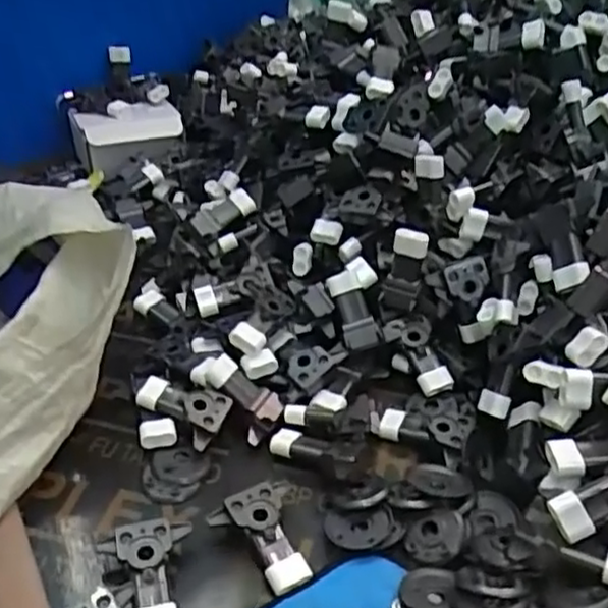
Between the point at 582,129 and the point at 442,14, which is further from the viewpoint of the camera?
the point at 442,14

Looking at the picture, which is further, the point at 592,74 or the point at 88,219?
the point at 592,74

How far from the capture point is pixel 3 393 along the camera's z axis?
0.46m

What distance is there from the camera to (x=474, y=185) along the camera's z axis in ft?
1.96

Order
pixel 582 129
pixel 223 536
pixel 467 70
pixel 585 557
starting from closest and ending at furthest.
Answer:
1. pixel 585 557
2. pixel 223 536
3. pixel 582 129
4. pixel 467 70

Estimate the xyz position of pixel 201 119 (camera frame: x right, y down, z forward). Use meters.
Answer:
(-0.124, -0.223, 0.853)

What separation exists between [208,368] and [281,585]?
0.17m

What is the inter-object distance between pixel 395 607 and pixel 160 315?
32.2cm

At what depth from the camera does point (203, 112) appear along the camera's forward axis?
85.1cm

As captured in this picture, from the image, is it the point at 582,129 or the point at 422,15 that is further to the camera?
the point at 422,15

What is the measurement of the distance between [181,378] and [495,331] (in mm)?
243

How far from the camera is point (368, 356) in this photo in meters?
0.57

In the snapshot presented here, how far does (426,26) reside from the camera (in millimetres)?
731

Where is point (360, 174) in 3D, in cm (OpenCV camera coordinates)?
(4.8, -11.0, 60.5)

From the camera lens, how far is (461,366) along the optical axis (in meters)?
0.57

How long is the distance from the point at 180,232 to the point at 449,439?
1.076 ft

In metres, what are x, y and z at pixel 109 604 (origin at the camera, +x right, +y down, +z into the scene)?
(-0.110, 0.170, 0.398)

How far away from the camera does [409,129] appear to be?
0.65 m

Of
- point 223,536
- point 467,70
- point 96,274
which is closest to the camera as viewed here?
point 223,536

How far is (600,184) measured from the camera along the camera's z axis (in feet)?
1.78

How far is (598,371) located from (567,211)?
0.13 m

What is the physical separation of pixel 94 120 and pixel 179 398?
44.1 centimetres

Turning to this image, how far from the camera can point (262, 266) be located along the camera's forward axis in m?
0.61
